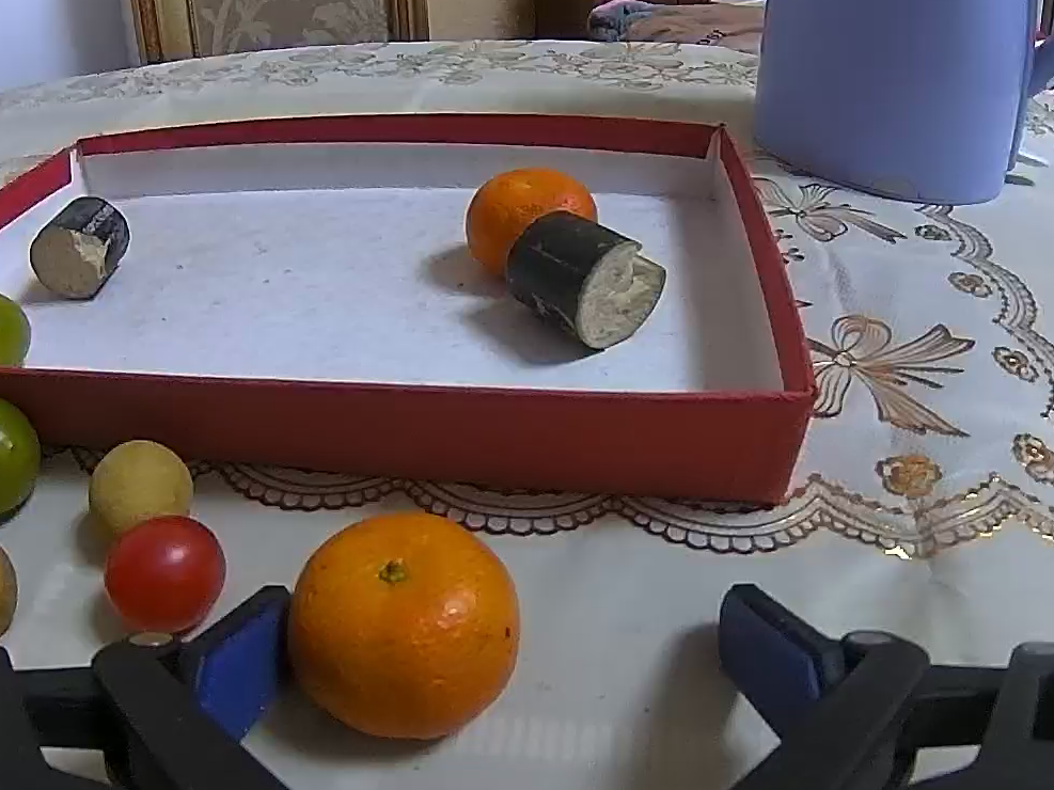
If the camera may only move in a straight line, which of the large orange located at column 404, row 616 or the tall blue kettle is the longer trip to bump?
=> the tall blue kettle
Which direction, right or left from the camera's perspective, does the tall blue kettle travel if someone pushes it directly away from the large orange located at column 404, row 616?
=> right
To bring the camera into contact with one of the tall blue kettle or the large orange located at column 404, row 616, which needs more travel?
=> the tall blue kettle
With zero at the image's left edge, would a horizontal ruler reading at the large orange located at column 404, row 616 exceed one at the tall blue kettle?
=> no
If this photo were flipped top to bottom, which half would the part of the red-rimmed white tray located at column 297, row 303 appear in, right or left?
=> left
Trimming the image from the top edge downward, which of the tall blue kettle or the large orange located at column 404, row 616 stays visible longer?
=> the large orange
